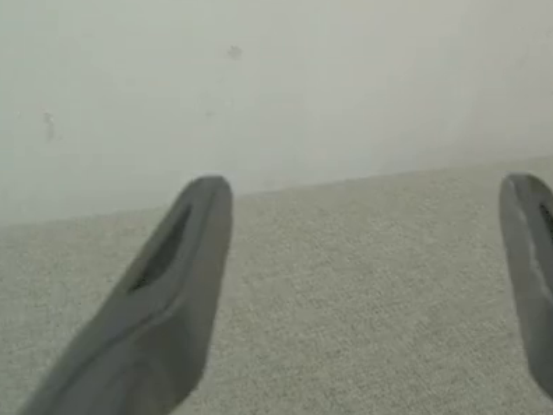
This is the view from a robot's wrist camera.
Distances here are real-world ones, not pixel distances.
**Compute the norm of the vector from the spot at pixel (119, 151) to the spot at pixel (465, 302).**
296mm

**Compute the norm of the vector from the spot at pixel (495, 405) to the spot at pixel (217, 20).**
327mm

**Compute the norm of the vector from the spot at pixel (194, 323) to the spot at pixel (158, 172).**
448mm

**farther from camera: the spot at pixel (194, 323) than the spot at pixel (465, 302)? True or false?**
False

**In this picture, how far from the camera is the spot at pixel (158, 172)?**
524mm

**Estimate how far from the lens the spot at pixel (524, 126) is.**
622mm

